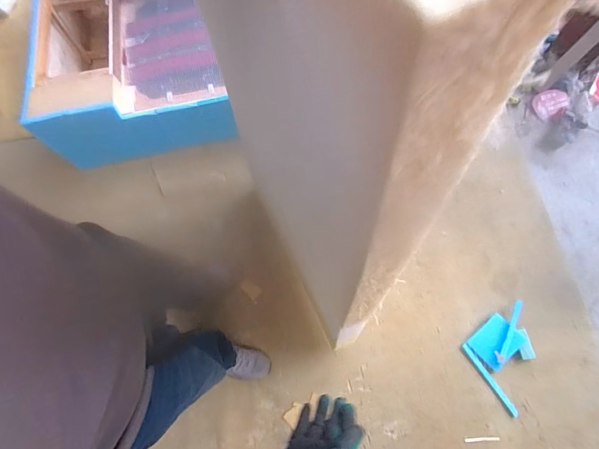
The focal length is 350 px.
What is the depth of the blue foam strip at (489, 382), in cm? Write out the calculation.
Edges: (463, 344), (517, 417)
Physical span ≈ 32.2 cm
Apparent span = √((517 − 463)² + (417 − 344)²) = 91 px
Depth = focal length × physical span / apparent span = 350 × 32.2 / 91 = 123.8 cm
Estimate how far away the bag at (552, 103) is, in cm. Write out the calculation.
Edges: (533, 113), (566, 92)
Physical span ≈ 17.1 cm
Apparent span = √((566 − 533)² + (113 − 92)²) = 39 px
Depth = focal length × physical span / apparent span = 350 × 17.1 / 39 = 153.5 cm
